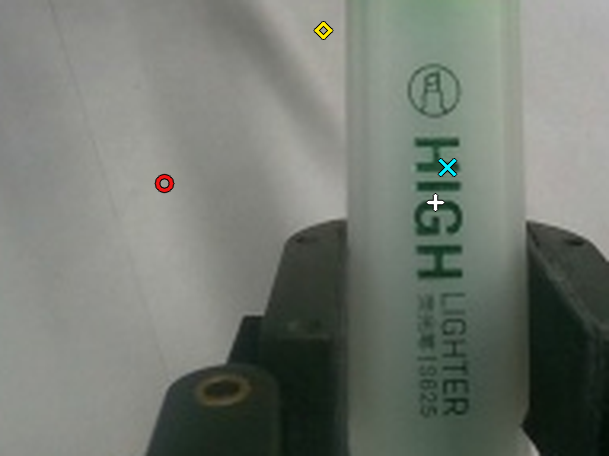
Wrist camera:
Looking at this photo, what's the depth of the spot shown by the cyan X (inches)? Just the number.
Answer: 3.2
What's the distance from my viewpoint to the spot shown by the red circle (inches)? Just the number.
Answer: 7.3
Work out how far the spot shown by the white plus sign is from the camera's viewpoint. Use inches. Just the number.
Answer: 3.2
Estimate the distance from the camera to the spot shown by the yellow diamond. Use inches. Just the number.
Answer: 8.6
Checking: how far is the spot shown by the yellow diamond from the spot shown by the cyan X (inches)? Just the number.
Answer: 5.8
